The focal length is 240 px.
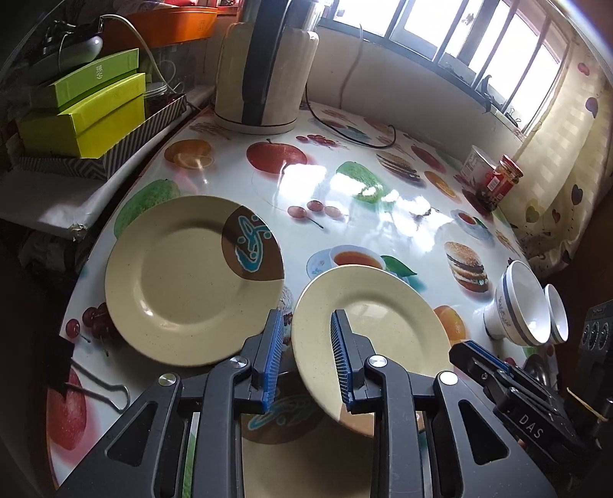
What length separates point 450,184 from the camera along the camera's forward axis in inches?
16.56

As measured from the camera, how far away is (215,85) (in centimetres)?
43.5

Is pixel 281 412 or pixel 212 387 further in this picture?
pixel 281 412

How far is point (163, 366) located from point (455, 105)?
771 millimetres

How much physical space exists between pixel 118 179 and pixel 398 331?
1.154 feet

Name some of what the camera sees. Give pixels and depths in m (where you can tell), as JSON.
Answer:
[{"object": "red-lidded jar", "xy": [504, 178]}, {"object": "fruit-print table", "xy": [383, 215], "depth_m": 0.283}, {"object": "electric kettle", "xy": [264, 77], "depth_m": 0.205}]

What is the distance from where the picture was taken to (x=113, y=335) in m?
0.131

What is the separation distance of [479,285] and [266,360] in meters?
0.321

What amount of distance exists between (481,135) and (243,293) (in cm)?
76.7

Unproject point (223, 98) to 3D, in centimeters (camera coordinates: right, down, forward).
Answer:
(-12.3, -24.0, 28.1)

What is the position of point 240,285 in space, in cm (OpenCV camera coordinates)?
(-4.9, 2.2, 17.4)

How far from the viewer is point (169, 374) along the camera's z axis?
64mm

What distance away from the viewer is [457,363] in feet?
0.451

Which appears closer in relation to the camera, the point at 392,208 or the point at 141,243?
the point at 141,243

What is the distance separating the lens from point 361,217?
0.269 meters

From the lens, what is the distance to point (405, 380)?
0.215ft

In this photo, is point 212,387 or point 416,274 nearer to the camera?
point 212,387

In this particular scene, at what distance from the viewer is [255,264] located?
182mm
